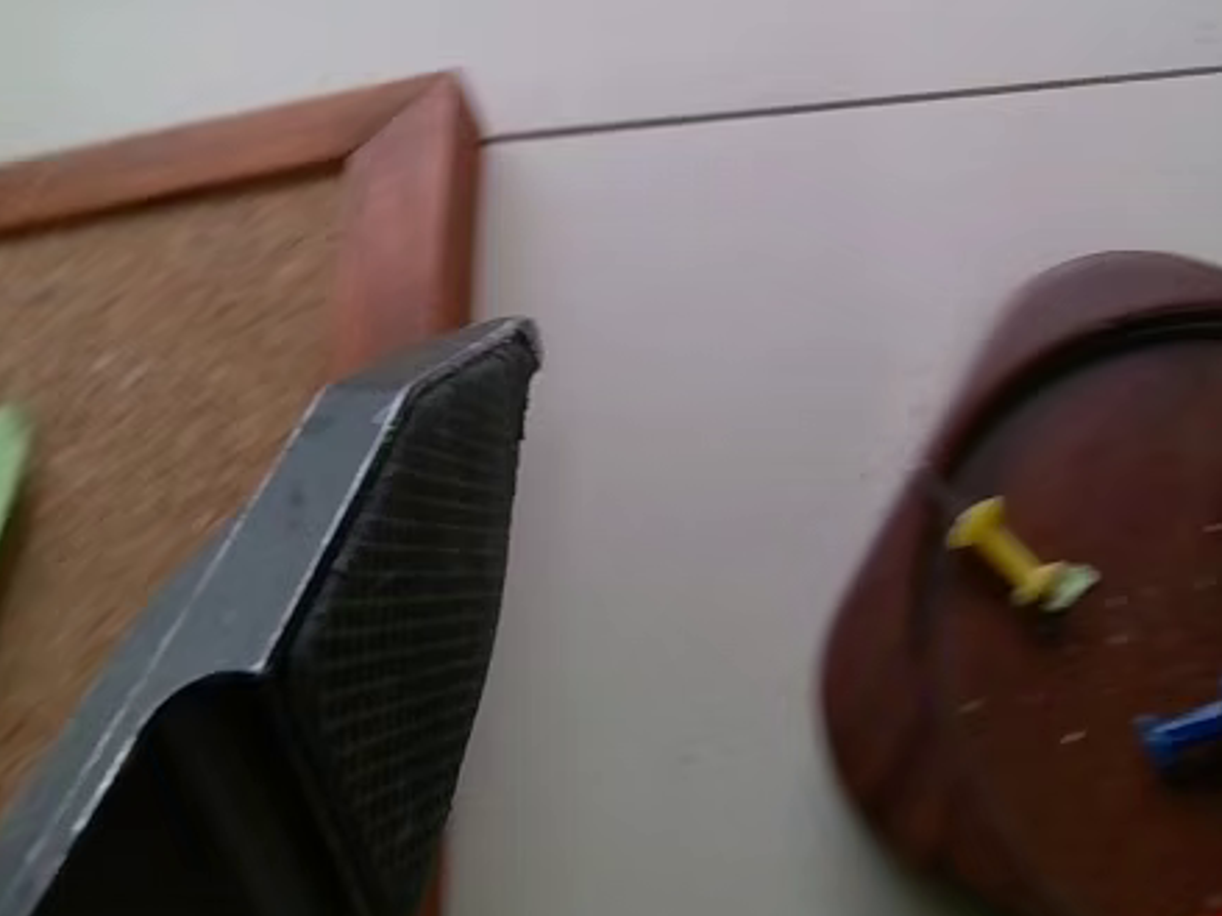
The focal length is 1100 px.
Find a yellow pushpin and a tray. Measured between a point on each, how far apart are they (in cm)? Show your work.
Yellow pushpin: pixel (1020, 561), depth ≈ 14.2 cm
Tray: pixel (889, 666), depth ≈ 13.6 cm
Gap in the image plane ≈ 2.1 cm
Depth gap = 14.2 - 13.6 = 0.6 cm
Total distance = √(gap in the image plane² + depth gap²) = √(2.1² + 0.6²) = 2.2 cm
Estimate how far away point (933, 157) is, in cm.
19.8
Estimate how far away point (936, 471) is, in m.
0.150
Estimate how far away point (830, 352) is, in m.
0.175
